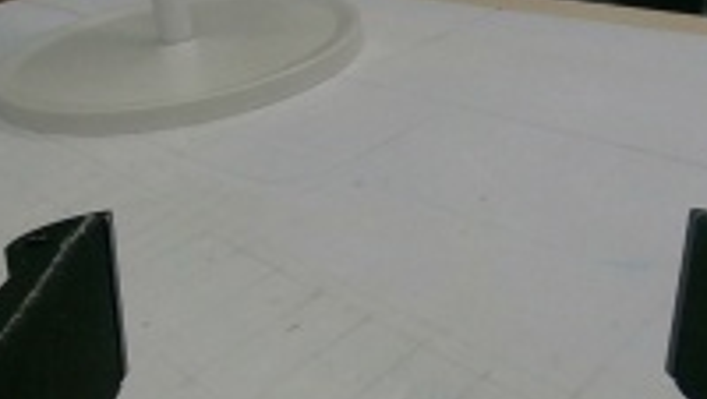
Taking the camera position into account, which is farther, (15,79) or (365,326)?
(15,79)

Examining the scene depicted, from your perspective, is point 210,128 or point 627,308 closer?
point 627,308

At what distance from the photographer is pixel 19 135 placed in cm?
36.7

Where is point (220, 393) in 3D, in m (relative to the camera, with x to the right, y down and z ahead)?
(-0.034, 0.049, 0.192)

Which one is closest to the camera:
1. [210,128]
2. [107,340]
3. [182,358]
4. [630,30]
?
[107,340]

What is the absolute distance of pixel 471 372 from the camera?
190 millimetres

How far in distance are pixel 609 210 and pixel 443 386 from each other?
0.097m

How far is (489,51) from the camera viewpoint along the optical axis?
0.399 m

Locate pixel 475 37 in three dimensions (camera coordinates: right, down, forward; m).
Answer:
(0.065, -0.087, 0.421)

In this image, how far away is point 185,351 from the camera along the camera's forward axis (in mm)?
208

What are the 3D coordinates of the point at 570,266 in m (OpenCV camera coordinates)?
(0.063, 0.020, 0.225)

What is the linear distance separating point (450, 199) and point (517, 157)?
0.039 metres

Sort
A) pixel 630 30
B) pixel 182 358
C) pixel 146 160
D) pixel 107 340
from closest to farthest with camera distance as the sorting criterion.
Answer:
pixel 107 340 → pixel 182 358 → pixel 146 160 → pixel 630 30

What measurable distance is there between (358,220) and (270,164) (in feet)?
0.204

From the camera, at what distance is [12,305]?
3.04 inches

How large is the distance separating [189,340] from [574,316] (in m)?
0.105

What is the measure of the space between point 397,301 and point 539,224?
0.192ft

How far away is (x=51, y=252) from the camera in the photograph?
0.291ft

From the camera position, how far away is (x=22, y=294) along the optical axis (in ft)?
0.259

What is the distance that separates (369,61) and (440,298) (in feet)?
0.700

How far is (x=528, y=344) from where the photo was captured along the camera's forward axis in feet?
0.646

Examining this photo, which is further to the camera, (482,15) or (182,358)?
(482,15)

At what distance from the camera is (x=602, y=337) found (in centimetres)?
19.7
